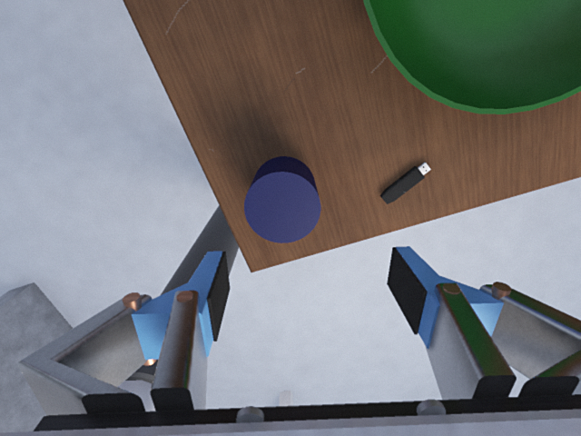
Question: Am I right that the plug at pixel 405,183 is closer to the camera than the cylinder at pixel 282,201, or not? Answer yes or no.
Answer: no

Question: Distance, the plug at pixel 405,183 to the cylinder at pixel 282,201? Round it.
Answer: approx 0.10 metres

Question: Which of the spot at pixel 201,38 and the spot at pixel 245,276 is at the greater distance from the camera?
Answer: Farther: the spot at pixel 245,276

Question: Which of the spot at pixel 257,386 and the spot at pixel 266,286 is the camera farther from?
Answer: My answer is the spot at pixel 257,386.

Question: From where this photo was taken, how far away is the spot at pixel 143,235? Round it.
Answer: It's 1.13 metres away.

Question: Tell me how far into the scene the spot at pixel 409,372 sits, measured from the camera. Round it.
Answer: Roughly 1.43 metres.

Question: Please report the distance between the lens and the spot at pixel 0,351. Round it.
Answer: I'd say 1.04 metres.

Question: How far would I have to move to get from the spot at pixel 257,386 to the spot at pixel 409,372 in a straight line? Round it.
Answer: Roughly 0.77 metres.

